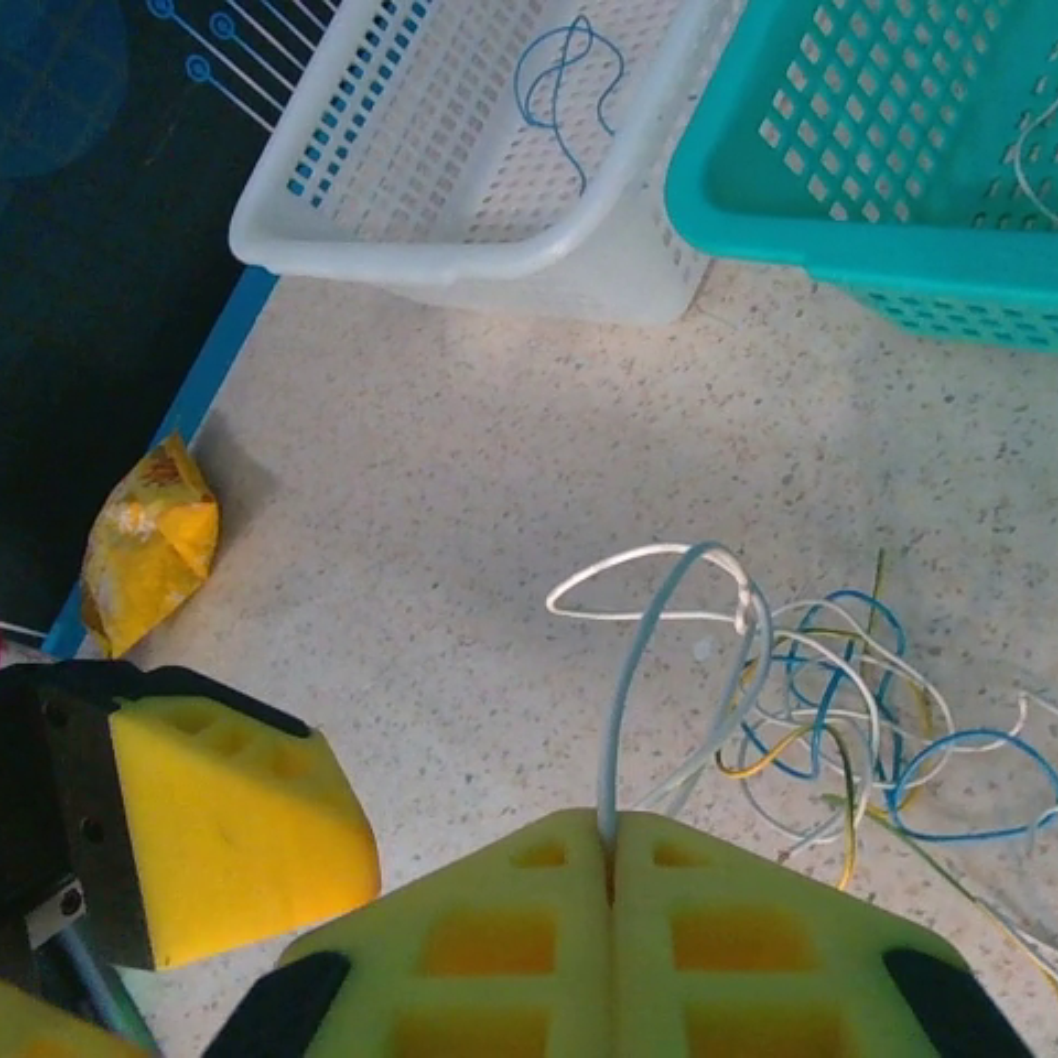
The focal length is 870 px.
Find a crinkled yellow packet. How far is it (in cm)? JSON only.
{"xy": [153, 534], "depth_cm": 50.5}
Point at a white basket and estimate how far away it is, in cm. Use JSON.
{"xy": [404, 177], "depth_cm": 48.0}
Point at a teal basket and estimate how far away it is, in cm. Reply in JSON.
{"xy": [845, 153], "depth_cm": 28.8}
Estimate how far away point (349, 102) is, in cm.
45.7
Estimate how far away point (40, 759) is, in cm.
17.7
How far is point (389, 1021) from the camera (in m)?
0.06
